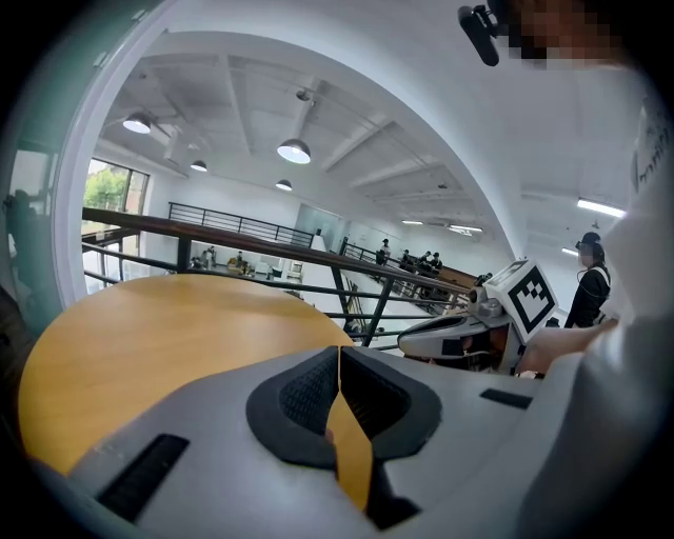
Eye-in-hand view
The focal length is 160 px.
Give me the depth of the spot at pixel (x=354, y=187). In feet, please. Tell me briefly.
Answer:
Around 20.9 ft.
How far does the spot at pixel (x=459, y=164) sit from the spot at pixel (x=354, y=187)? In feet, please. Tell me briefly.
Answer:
Estimated: 18.7 ft.
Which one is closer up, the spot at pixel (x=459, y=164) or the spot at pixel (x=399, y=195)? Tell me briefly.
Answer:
That's the spot at pixel (x=459, y=164).
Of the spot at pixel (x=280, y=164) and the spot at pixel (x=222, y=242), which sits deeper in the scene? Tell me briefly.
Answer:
Looks like the spot at pixel (x=280, y=164).
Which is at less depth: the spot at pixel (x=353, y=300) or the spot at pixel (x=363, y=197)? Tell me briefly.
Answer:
The spot at pixel (x=353, y=300) sits closer.
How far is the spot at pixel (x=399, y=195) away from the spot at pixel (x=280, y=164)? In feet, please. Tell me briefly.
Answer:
They're about 16.0 ft apart.
